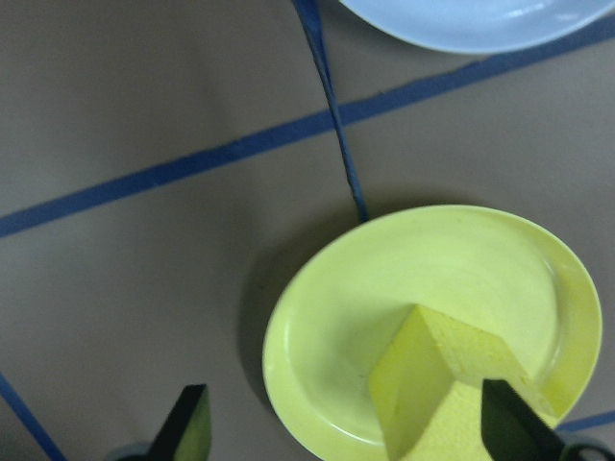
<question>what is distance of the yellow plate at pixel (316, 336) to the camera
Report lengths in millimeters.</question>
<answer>About 260 millimeters.</answer>
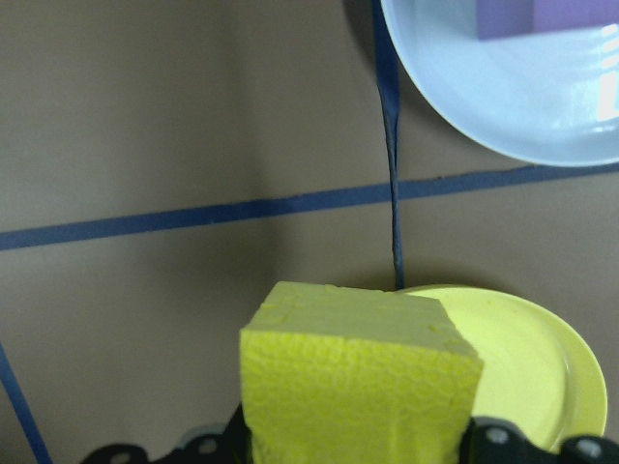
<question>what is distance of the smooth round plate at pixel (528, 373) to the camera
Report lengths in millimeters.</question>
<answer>About 262 millimeters.</answer>
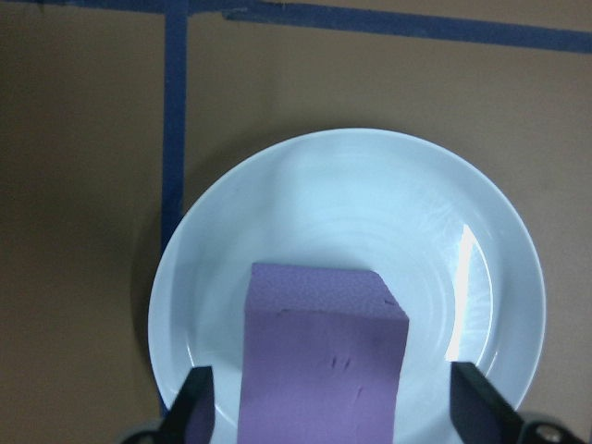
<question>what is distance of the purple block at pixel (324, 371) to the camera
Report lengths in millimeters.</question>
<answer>About 161 millimeters.</answer>
